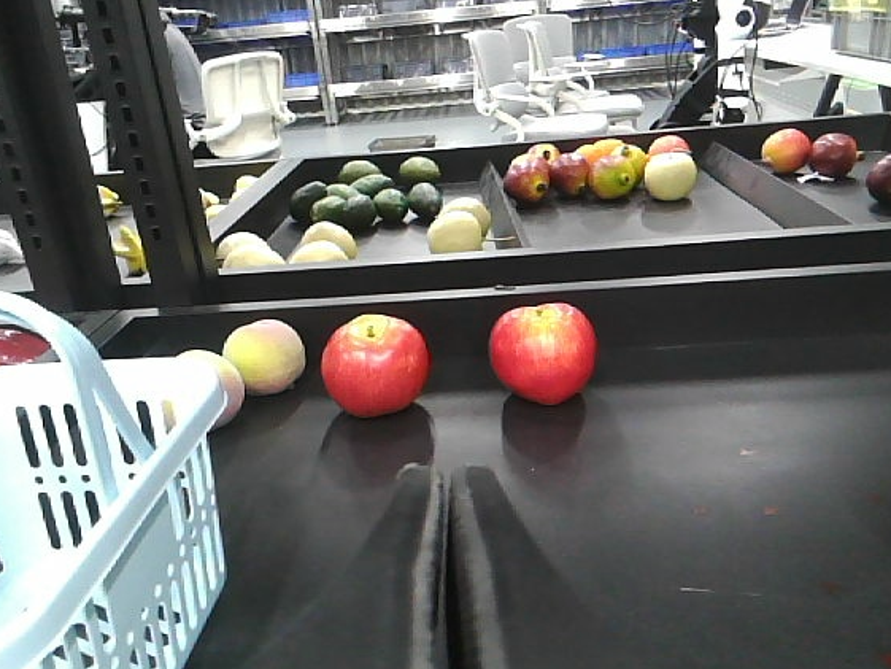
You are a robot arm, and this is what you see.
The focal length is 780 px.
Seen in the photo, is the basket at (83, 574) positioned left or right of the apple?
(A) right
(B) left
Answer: (B) left
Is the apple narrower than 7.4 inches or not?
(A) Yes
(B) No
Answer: (A) Yes
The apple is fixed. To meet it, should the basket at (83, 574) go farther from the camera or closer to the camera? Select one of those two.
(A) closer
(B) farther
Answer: (B) farther
